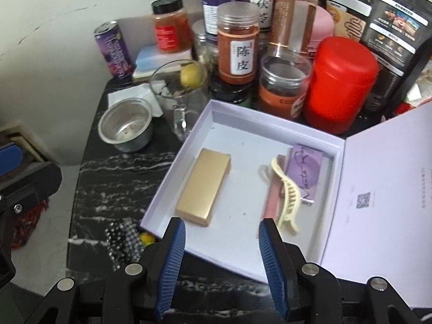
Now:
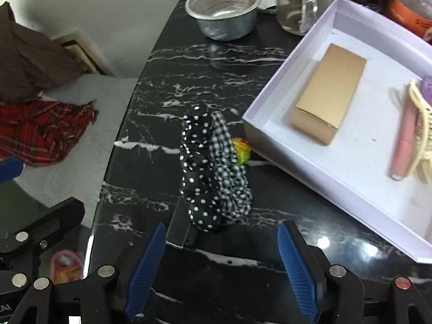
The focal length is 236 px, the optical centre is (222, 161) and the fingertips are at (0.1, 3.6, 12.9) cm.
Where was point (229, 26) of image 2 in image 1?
[131, 143]
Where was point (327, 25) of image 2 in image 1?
[204, 126]
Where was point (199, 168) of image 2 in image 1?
[120, 259]
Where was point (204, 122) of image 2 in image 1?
[120, 228]
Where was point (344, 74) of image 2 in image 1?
[210, 174]
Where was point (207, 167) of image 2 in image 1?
[125, 258]
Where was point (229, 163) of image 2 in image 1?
[139, 252]
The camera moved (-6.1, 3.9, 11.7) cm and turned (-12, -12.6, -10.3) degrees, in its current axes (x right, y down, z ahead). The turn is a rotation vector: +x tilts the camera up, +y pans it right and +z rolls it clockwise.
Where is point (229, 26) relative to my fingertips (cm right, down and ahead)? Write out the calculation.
In image 1: (131, 143)
Lens distortion: too large to triangulate
Depth ≈ 25.0 cm
Right of the camera ≈ 0.8 cm
Down from the camera ≈ -16.2 cm
Offset = (right, down, depth) - fingertips = (0.8, -16.2, 25.0) - (0.1, 3.6, 12.9) = (0.7, -19.8, 12.1) cm
If I closed now, would that point be between the fingertips? no
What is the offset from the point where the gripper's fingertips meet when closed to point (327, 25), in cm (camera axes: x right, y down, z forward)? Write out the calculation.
In image 1: (204, 126)
Lens distortion: too large to triangulate
Depth ≈ 23.6 cm
Right of the camera ≈ 13.0 cm
Down from the camera ≈ -16.9 cm
Offset = (right, down, depth) - fingertips = (13.0, -16.9, 23.6) - (0.1, 3.6, 12.9) = (12.9, -20.5, 10.7) cm
If I closed now, would that point be between the fingertips? no
